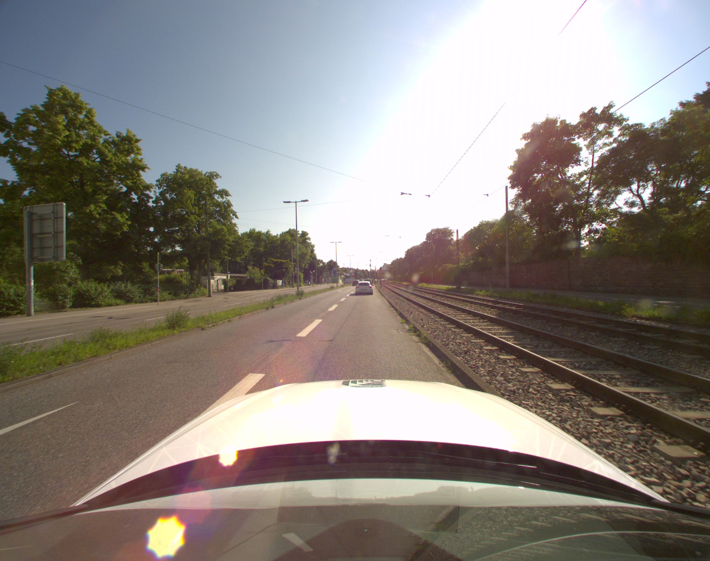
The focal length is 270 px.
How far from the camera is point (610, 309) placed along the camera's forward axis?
996cm

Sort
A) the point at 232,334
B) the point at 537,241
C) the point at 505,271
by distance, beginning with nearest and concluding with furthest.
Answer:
the point at 232,334
the point at 537,241
the point at 505,271

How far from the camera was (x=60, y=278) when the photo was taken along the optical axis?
16711 mm

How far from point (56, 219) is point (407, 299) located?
1994 cm

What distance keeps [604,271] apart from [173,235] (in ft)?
129

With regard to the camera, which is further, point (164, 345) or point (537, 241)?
point (537, 241)

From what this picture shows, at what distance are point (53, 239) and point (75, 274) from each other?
4671 millimetres

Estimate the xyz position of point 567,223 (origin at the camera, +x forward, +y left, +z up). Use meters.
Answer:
(21.06, -16.49, 4.30)

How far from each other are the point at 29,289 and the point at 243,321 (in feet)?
42.9

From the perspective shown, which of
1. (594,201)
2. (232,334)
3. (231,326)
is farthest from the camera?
(594,201)

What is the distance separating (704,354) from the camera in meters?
4.52

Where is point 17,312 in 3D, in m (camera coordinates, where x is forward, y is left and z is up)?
(13.61, 17.56, -1.68)

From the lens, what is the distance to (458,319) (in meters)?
9.24

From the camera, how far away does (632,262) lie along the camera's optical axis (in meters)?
15.0

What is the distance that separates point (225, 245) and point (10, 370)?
28.3 m

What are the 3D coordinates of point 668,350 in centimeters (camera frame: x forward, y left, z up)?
(484, -562, -129)

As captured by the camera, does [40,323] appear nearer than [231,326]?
No

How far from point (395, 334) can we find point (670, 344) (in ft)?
18.1

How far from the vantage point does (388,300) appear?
18.5 meters

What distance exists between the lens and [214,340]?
6.76 metres

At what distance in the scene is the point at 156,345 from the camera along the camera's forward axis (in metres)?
6.46

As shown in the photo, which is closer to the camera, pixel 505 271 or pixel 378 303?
pixel 378 303

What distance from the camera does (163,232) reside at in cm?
2620
